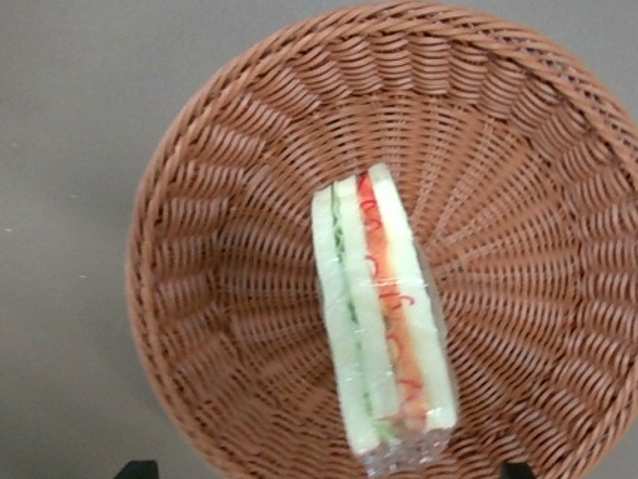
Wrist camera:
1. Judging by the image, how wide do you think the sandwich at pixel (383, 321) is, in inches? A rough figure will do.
Approx. 2 inches
